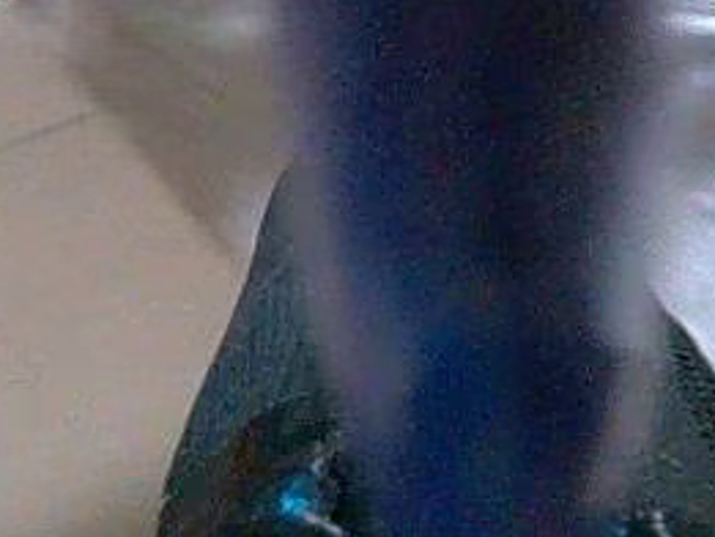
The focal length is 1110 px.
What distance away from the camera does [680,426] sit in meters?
0.07

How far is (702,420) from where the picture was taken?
0.217ft

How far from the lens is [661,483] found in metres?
0.06

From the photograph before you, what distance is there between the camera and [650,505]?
0.203ft

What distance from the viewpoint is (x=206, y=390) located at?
0.07 m

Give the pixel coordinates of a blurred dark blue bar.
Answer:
(456, 15)
